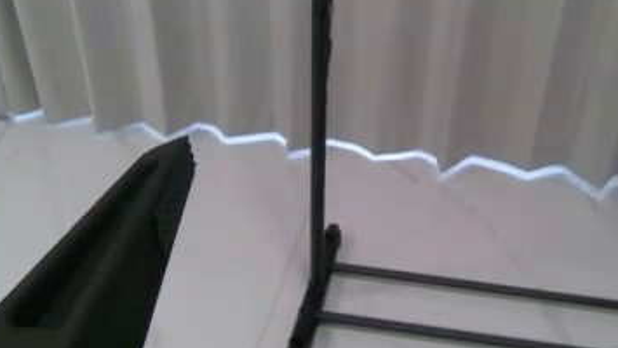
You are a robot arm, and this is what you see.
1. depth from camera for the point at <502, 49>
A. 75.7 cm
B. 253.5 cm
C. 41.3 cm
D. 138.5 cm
D. 138.5 cm
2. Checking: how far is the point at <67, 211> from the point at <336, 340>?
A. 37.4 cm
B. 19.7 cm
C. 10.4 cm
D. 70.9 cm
D. 70.9 cm
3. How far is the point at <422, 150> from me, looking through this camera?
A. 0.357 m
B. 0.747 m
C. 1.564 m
C. 1.564 m
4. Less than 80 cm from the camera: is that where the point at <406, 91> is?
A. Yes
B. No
B. No
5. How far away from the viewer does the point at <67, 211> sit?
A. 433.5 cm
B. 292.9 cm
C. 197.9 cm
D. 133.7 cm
D. 133.7 cm
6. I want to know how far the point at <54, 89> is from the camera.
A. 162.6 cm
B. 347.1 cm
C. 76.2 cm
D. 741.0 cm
A. 162.6 cm
